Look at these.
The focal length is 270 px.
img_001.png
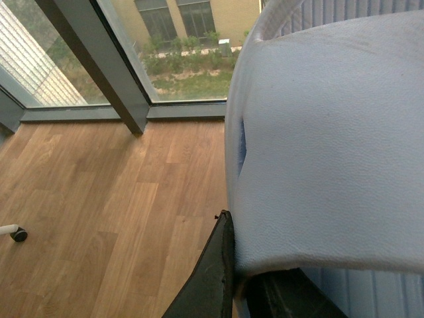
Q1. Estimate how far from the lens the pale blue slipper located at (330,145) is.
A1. 2.7 inches

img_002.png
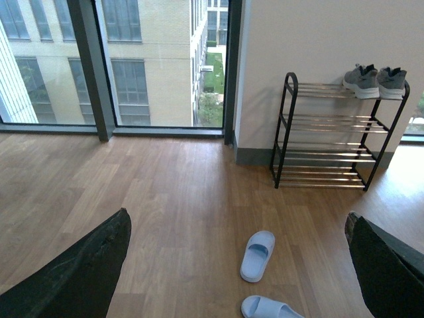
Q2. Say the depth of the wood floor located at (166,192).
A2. 47.9 inches

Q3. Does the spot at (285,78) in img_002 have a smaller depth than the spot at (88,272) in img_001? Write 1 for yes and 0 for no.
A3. 0

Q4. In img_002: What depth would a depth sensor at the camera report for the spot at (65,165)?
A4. 56.0 inches

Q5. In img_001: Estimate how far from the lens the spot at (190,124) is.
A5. 46.9 inches

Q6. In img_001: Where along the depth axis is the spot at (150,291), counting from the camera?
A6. 32.4 inches

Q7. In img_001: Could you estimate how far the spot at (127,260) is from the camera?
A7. 35.2 inches

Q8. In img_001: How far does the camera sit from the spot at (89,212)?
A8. 40.8 inches

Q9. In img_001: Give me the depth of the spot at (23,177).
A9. 48.4 inches

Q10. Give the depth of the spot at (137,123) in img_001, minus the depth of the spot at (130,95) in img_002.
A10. -23.5 inches

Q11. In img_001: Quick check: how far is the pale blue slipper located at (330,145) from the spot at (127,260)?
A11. 37.3 inches

